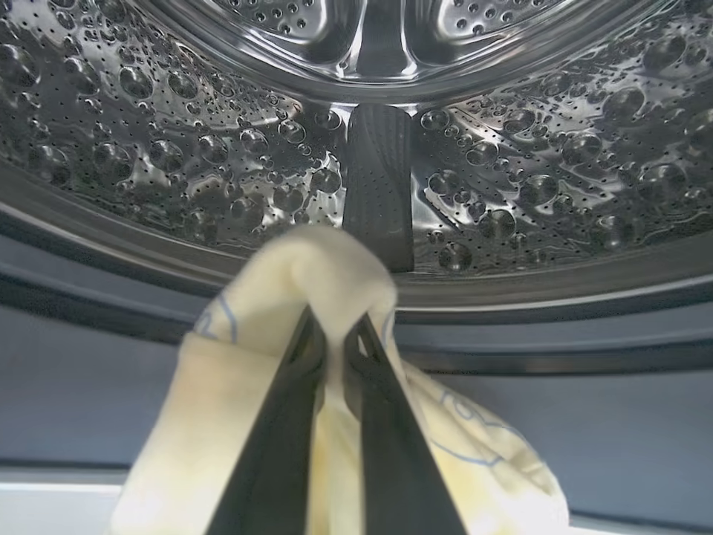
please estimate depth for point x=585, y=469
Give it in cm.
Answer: roughly 14.0 centimeters
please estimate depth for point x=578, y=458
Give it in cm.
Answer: roughly 14.1 centimeters
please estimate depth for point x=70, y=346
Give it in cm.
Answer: roughly 13.6 centimeters
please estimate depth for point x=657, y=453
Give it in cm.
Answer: roughly 13.0 centimeters
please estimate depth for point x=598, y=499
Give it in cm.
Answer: roughly 13.5 centimeters
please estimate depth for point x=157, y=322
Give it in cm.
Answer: roughly 15.9 centimeters
